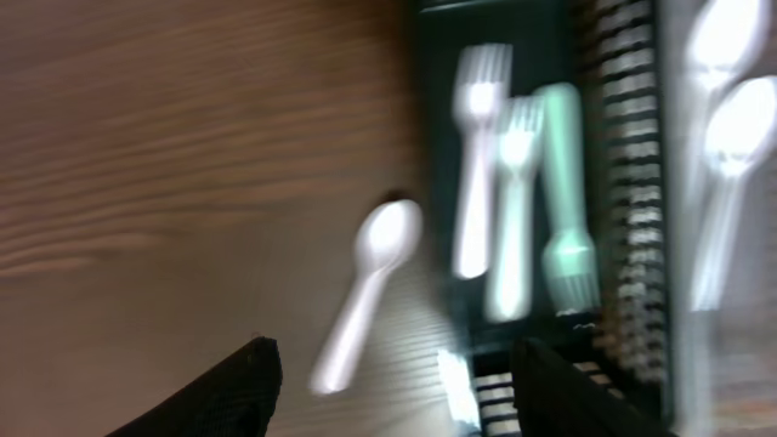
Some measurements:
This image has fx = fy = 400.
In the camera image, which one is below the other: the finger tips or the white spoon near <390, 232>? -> the finger tips
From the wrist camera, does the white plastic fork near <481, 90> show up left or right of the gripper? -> right
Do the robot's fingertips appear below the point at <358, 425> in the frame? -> no
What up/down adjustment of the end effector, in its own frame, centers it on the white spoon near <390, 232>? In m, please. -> 0.063 meters down
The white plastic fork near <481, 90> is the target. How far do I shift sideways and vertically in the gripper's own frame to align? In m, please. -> 0.063 meters right, 0.032 meters up
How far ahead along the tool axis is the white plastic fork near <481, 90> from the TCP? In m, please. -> 0.214 meters
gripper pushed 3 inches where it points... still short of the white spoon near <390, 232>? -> yes
